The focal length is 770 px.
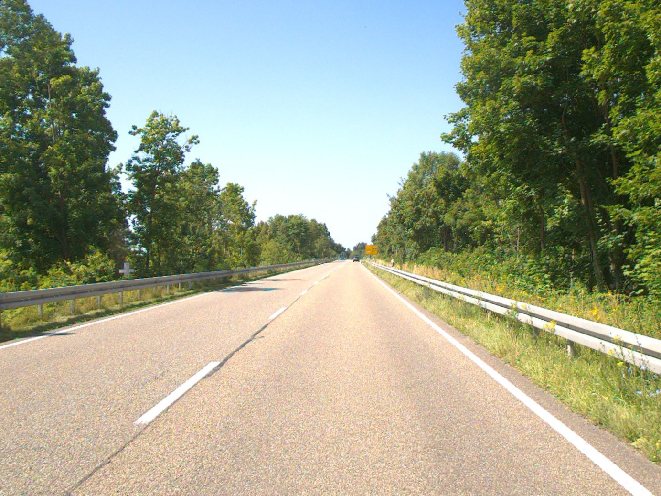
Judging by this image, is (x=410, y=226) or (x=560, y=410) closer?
(x=560, y=410)

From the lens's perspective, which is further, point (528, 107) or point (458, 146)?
point (458, 146)

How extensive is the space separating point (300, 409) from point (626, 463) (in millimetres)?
3200

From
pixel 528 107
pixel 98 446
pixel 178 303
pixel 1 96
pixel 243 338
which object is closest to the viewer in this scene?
pixel 98 446

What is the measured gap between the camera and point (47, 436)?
21.8ft

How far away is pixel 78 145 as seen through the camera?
38.2m

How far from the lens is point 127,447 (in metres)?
6.18

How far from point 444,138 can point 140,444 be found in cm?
2292

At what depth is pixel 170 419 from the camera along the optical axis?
7.28 meters

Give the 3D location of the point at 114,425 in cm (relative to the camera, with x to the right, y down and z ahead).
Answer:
(-196, 154, 712)

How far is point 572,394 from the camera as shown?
794 cm

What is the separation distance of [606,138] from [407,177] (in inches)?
1765

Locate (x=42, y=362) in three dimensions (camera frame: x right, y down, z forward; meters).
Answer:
(-4.12, 1.57, 11.25)

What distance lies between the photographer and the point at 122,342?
45.8 ft

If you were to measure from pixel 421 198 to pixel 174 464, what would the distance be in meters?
60.2

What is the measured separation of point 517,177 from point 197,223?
46384 mm

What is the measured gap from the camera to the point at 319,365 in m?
10.8

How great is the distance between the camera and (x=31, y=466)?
5.77 metres

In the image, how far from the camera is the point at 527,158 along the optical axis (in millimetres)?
26328

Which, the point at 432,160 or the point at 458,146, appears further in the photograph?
the point at 432,160

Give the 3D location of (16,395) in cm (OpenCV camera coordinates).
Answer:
(-347, 156, 870)

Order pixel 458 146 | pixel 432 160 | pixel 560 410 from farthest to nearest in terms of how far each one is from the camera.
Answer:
pixel 432 160 > pixel 458 146 > pixel 560 410

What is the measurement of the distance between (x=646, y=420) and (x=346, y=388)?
3533mm
